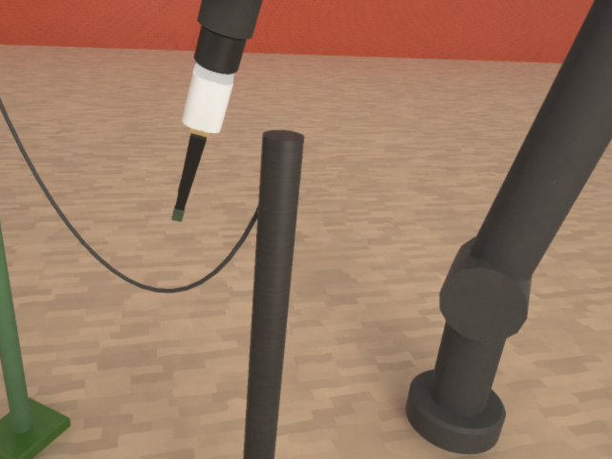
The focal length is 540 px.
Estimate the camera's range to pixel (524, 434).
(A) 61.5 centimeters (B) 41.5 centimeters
A
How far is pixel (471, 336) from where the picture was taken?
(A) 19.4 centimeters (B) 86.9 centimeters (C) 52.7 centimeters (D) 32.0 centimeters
C
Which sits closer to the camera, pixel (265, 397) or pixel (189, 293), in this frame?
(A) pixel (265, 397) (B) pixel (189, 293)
A
